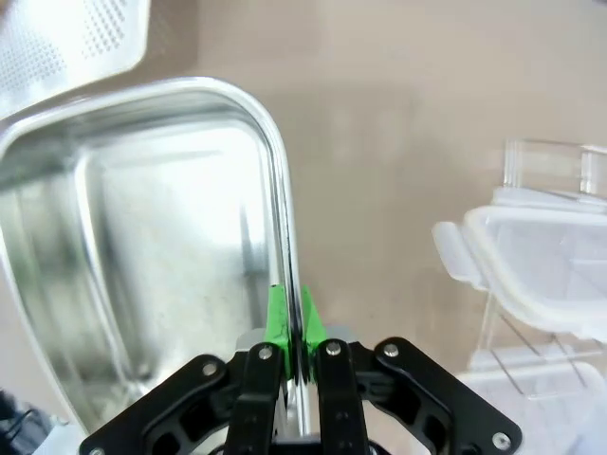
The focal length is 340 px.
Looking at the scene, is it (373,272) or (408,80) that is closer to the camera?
(408,80)

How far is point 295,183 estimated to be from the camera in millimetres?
283

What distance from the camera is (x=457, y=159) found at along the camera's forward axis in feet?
0.851

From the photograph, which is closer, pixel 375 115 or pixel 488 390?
pixel 375 115

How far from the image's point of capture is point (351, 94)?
26.2 cm

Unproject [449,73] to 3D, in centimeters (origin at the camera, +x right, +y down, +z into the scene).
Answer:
(11.6, -13.2, 24.6)

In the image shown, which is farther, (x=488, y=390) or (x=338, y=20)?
(x=488, y=390)

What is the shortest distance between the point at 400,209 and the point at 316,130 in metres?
0.095

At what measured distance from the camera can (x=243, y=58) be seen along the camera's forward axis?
0.881ft

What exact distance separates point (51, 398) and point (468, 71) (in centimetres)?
73.0

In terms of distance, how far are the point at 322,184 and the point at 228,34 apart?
0.161 meters

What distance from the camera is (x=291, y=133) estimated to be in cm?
27.5

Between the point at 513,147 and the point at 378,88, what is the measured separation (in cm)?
12.5

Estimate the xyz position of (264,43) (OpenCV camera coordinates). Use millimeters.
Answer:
(-37, -164, 263)

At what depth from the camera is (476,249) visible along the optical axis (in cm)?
18.5

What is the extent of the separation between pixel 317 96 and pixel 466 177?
139 mm

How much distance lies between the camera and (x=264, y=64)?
0.267 m

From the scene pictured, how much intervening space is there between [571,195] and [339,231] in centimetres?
22.1

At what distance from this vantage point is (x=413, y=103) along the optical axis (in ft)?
0.840

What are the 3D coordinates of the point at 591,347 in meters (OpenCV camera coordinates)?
(0.310, 0.124, 0.269)

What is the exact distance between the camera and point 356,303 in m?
0.295
